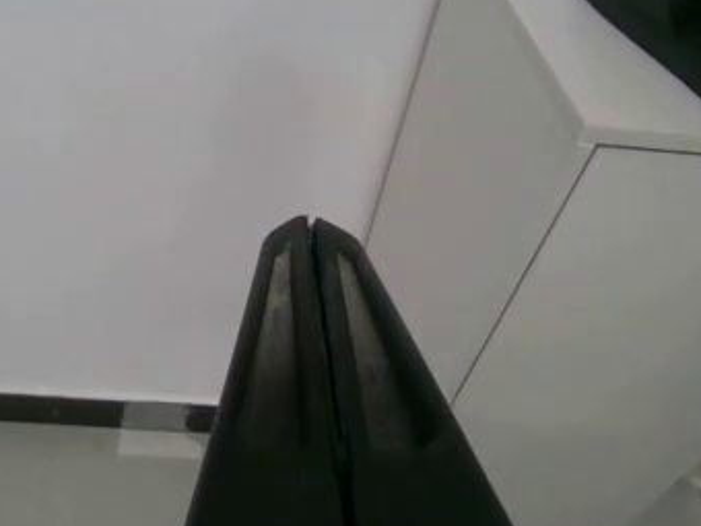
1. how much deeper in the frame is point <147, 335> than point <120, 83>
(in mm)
approximately 196 millimeters
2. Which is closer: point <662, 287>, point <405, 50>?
point <662, 287>
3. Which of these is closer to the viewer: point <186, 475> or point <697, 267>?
point <697, 267>
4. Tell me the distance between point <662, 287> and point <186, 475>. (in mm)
approximately 600 millimeters
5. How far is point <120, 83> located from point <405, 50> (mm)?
approximately 215 millimeters
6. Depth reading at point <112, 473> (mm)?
approximately 758 millimeters
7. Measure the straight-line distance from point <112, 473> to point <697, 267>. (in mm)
approximately 650 millimeters
